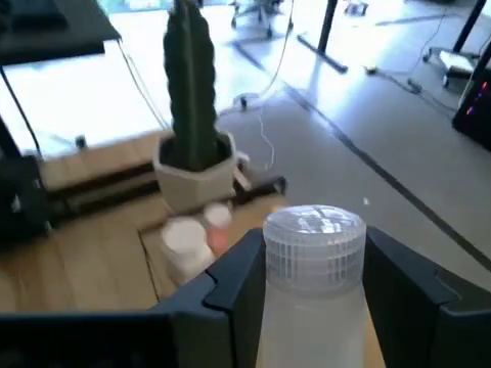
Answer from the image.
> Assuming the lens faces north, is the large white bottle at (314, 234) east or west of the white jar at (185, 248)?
east
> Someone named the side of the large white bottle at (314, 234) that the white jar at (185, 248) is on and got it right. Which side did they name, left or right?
left
